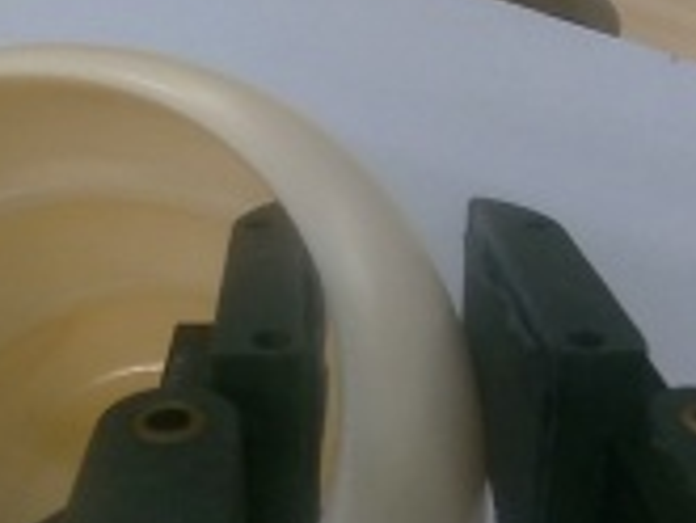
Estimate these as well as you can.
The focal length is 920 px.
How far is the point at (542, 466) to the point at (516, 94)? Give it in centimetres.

21.1 cm

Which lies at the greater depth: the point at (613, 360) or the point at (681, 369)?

The point at (681, 369) is the more distant one.

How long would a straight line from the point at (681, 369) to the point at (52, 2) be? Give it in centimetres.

Approximately 23.0 cm.

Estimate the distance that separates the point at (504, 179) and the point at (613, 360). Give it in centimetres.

They're about 18.6 cm apart.

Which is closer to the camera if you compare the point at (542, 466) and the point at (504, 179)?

The point at (542, 466) is closest.

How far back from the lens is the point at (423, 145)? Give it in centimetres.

26.5 cm or so.

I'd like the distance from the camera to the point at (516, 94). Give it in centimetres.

I'd estimate 27.5 cm.

